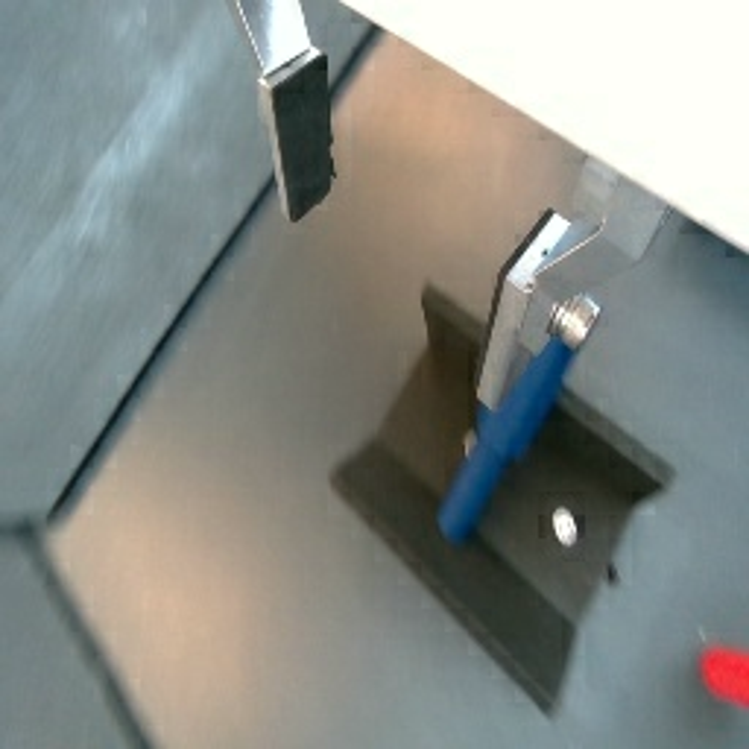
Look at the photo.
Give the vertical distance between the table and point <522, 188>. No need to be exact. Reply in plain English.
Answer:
Measured up from the table, point <522, 188> is at 0.00 m.
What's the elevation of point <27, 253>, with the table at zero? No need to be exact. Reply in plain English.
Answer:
Relative to the table, the height of point <27, 253> is 0.06 m.
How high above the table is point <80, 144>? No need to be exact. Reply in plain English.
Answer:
Point <80, 144> is 0.07 m above the table.
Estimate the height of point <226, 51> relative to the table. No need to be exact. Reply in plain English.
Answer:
Measured up from the table, point <226, 51> is at 0.05 m.
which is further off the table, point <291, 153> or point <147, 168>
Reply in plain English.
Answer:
The one that's higher is point <291, 153>.
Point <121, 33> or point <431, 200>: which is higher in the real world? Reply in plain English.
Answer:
The one that's higher is point <121, 33>.
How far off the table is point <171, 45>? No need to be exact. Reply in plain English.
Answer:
Relative to the table, the height of point <171, 45> is 0.06 m.
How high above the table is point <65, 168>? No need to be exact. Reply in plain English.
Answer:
Measured up from the table, point <65, 168> is at 0.07 m.
